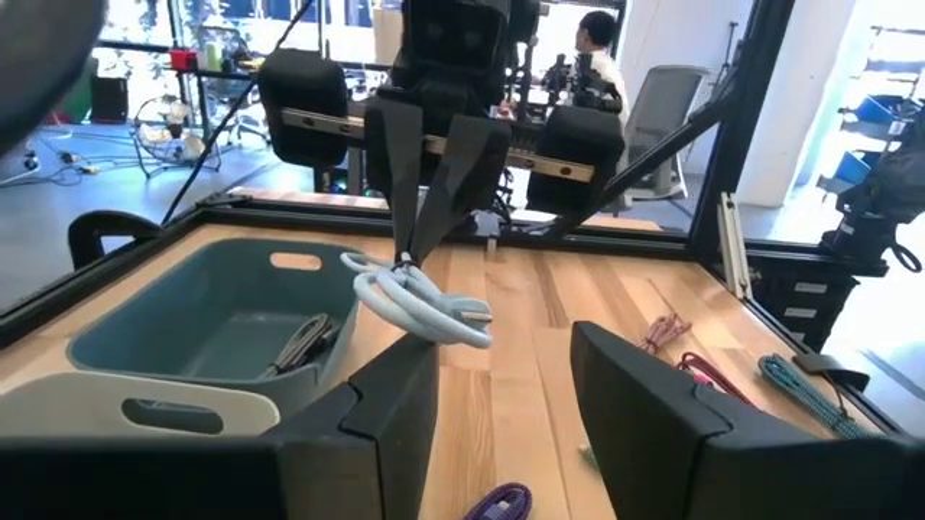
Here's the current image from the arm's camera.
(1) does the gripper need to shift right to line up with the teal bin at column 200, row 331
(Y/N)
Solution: N.
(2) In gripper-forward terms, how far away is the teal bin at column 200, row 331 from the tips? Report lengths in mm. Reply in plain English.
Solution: Looking down the gripper's axis, the fingertips are behind the teal bin at column 200, row 331 by 257 millimeters.
